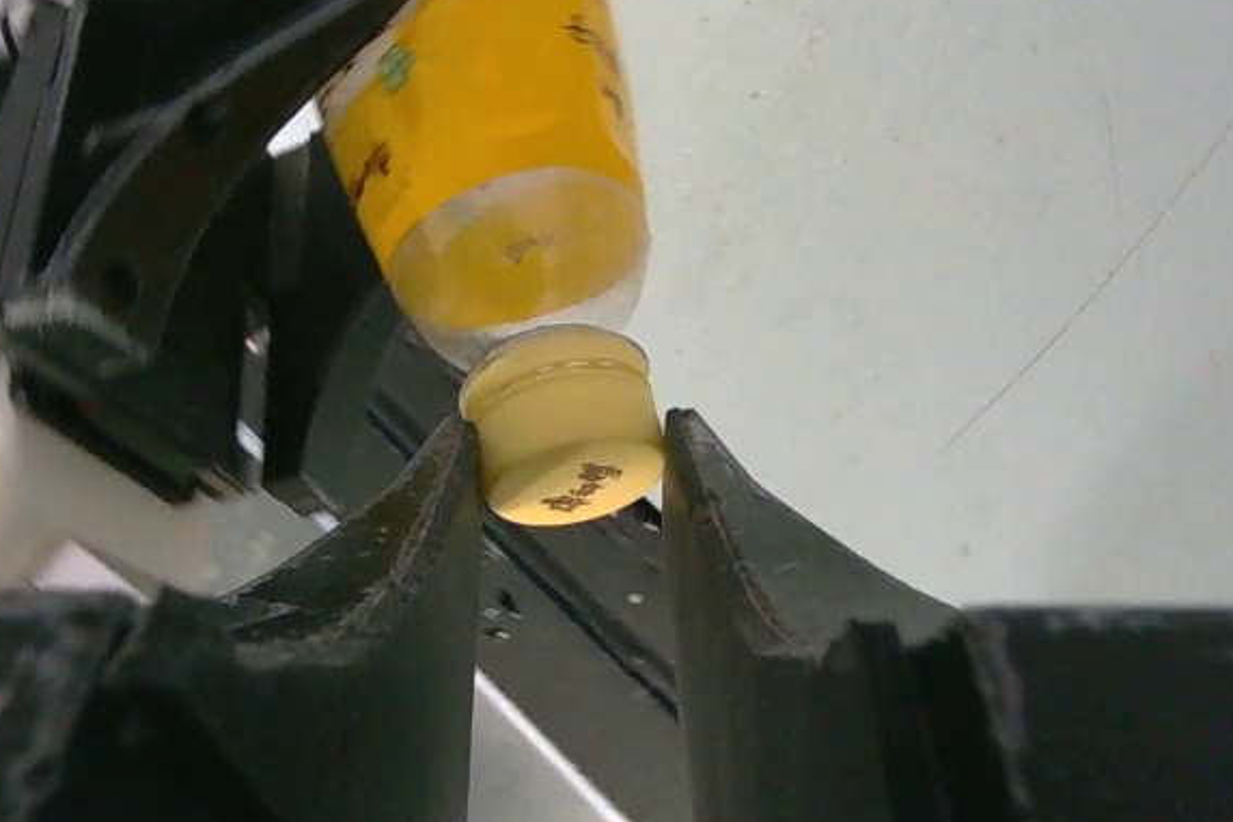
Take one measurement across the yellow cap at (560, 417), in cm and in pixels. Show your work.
True size ≈ 2.9 cm
Edges: (541, 331), (584, 518)
Size in pixels = √((584 − 541)² + (518 − 331)²) = 192 px
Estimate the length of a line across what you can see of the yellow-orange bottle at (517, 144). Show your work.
True size ≈ 5.6 cm
Edges: (339, 173), (631, 126)
Size in pixels = √((631 − 339)² + (173 − 126)²) = 296 px
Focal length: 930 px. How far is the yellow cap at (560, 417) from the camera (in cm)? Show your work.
Depth = focal length × true size ÷ size in pixels = 930 × 2.9 ÷ 192 = 14.0 cm
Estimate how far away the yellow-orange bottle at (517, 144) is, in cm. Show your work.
Depth = focal length × true size ÷ size in pixels = 930 × 5.6 ÷ 296 = 17.6 cm
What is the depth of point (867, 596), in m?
0.073
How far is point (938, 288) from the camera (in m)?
0.326
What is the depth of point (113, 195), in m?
0.145
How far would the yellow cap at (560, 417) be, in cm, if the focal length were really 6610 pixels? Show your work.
Depth = focal length × true size ÷ size in pixels = 6610 × 2.9 ÷ 192 = 99.8 cm
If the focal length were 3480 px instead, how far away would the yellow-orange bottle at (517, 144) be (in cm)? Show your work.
Depth = focal length × true size ÷ size in pixels = 3480 × 5.6 ÷ 296 = 65.8 cm
